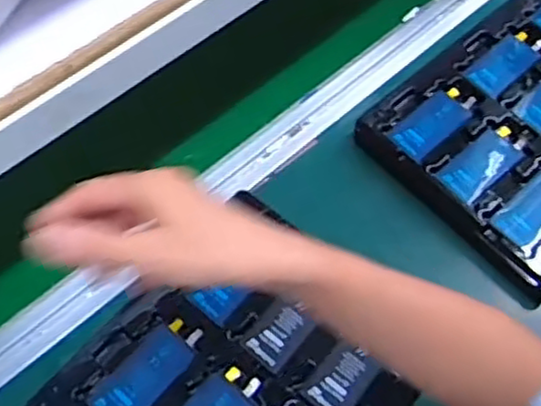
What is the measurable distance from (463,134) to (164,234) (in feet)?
1.167

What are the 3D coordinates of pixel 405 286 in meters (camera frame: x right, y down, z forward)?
(0.082, 0.050, 0.425)

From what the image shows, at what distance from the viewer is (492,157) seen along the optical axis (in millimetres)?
635

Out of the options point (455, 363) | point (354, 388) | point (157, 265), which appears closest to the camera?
point (157, 265)

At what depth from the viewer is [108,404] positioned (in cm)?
57.4

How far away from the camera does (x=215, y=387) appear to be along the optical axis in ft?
1.888

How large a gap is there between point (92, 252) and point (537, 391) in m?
0.286

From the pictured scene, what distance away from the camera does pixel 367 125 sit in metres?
0.657

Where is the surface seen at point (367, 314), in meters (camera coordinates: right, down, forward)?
(0.059, 0.067, 0.430)

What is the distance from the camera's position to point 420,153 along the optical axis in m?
0.639

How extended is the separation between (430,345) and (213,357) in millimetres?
208

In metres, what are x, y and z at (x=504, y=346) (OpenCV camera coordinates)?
(0.147, 0.090, 0.440)

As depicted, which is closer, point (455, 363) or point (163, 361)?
point (455, 363)

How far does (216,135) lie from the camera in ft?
2.346

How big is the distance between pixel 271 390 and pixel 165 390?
0.271 feet

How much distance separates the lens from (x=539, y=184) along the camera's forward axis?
0.623 meters

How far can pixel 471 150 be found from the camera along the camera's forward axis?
64.2 centimetres

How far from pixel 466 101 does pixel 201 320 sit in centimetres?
32.3

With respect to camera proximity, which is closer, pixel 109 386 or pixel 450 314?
pixel 450 314

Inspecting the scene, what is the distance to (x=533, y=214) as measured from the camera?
0.611m

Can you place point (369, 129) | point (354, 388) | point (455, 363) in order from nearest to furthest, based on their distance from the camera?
point (455, 363), point (354, 388), point (369, 129)

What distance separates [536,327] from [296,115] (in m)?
0.358

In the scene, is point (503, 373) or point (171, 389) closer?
point (503, 373)
